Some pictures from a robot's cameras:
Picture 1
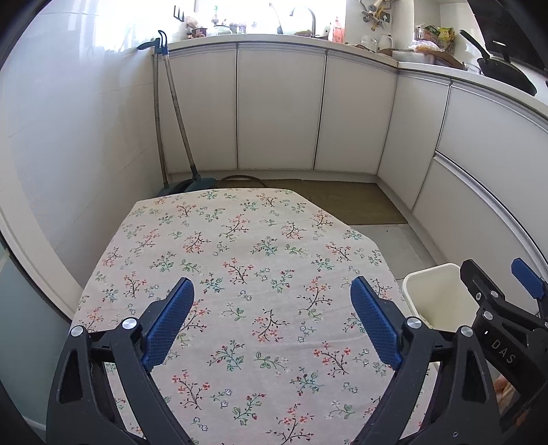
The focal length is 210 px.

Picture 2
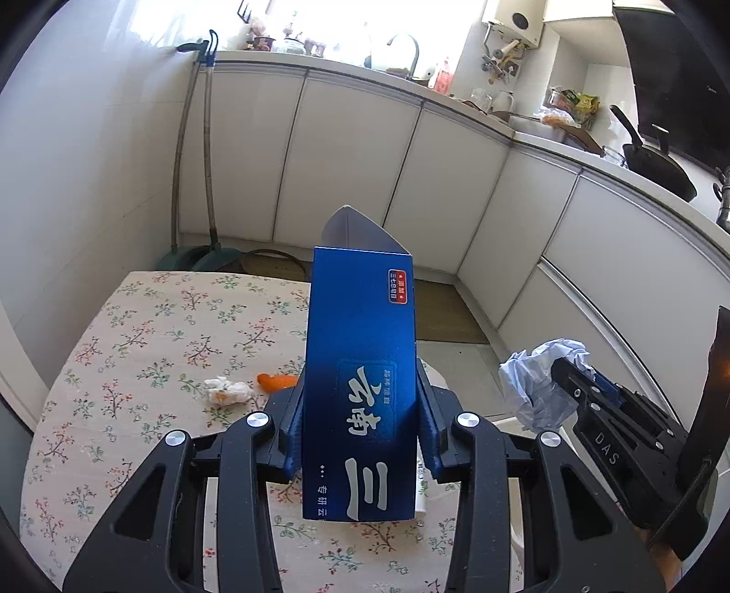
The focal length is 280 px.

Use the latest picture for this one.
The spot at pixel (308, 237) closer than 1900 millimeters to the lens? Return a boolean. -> True
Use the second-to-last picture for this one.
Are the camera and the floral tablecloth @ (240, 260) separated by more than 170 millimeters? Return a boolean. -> True
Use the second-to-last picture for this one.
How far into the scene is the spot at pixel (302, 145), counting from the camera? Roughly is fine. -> I'd say 1010 millimeters.
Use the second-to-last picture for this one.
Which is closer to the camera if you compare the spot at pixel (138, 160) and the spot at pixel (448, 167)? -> Going with the spot at pixel (448, 167).
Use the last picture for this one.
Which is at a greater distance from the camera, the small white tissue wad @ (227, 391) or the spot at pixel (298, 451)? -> The small white tissue wad @ (227, 391) is farther.
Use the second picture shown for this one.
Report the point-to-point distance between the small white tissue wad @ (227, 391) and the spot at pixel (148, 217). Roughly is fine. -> Around 699 millimeters.
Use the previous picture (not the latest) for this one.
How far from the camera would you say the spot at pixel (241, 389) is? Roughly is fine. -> The spot at pixel (241, 389) sits about 206 millimeters away.
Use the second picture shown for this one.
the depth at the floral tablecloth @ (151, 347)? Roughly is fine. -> It's roughly 315 millimeters from the lens.
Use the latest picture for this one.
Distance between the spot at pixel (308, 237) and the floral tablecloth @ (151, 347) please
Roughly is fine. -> roughly 782 millimeters
